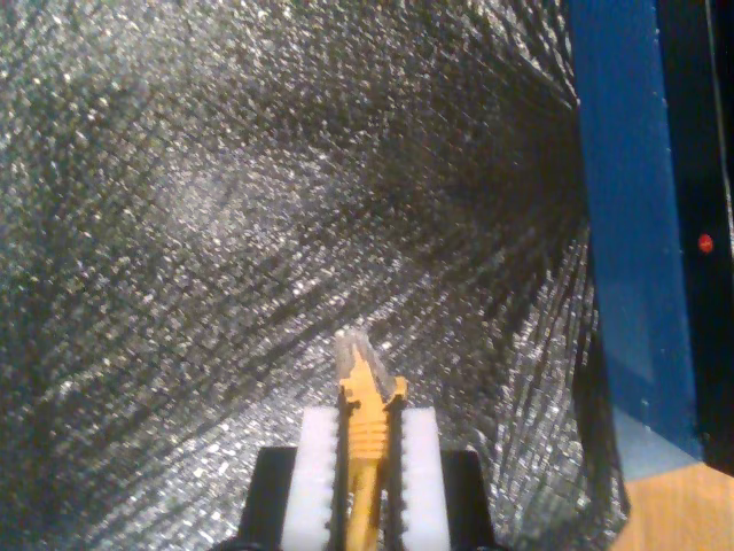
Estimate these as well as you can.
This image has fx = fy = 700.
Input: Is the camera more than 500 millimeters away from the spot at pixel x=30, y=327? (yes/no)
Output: No.
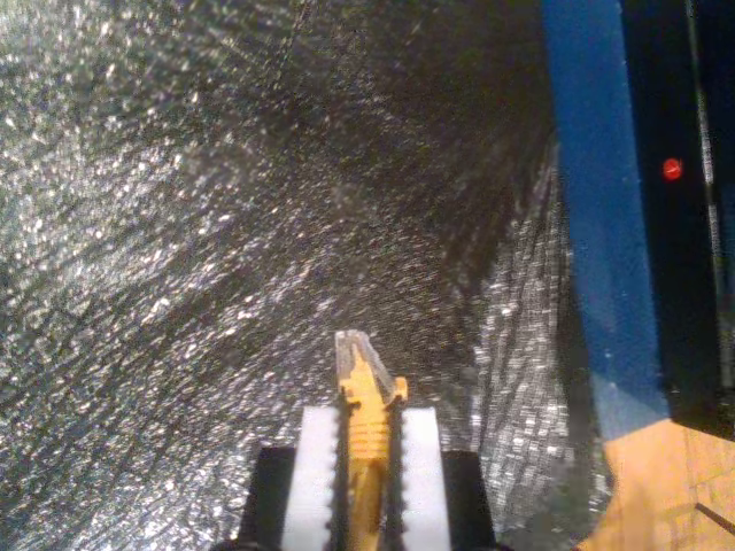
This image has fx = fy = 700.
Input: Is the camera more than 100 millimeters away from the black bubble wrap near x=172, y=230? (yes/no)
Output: Yes.
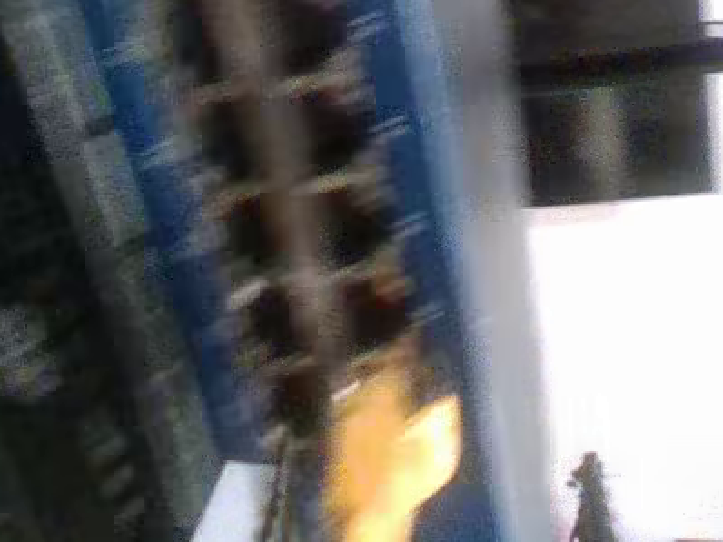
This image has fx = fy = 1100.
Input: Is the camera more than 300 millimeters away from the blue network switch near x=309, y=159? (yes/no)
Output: No.
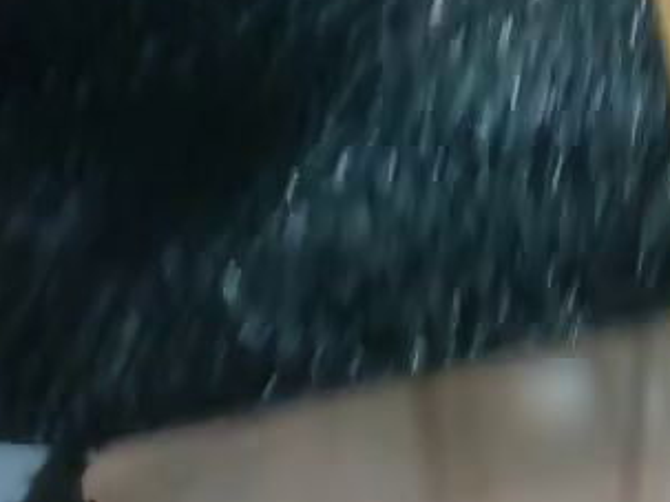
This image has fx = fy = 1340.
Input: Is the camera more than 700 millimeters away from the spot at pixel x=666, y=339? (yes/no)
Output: No.
